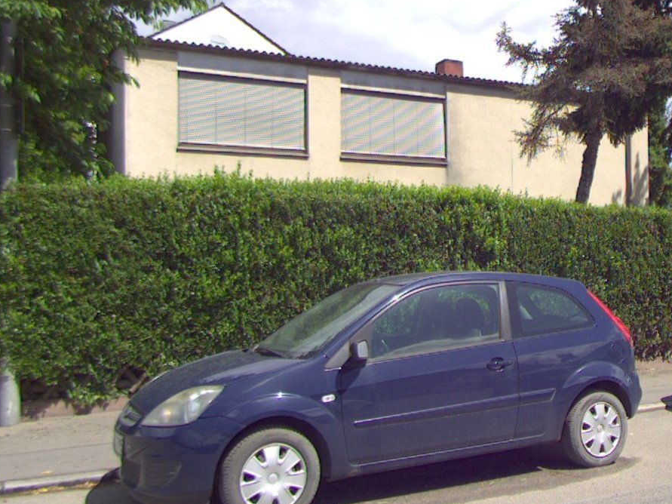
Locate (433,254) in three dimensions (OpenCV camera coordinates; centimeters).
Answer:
(116, 3, 877)

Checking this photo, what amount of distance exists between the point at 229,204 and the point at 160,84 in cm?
1002

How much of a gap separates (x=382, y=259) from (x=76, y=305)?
10.2 ft

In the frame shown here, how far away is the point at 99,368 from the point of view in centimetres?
778

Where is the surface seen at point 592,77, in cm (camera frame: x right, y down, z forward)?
(375, -247, 1040)

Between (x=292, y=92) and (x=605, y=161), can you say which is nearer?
(x=292, y=92)

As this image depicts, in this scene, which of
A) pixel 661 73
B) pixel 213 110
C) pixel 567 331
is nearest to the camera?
pixel 567 331

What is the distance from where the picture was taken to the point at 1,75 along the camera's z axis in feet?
22.5

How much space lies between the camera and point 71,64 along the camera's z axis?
9.62 m

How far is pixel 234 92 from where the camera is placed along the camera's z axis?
58.4ft

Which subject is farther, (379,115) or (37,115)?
(379,115)

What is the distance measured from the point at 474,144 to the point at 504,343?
15302 millimetres

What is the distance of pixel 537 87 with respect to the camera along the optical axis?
13365 millimetres

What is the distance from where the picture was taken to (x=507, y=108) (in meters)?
20.1

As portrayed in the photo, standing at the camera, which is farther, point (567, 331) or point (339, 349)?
point (567, 331)

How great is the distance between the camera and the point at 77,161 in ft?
26.2

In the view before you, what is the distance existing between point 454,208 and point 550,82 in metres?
4.86

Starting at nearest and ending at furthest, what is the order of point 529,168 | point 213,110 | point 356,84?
point 213,110 < point 356,84 < point 529,168

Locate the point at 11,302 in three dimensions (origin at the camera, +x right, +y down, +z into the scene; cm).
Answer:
(-284, 44, 735)

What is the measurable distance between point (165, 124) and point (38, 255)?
10.2 meters

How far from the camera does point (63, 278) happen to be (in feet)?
24.7

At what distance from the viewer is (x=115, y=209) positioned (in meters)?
7.63

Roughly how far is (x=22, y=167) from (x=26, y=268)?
1.99 m
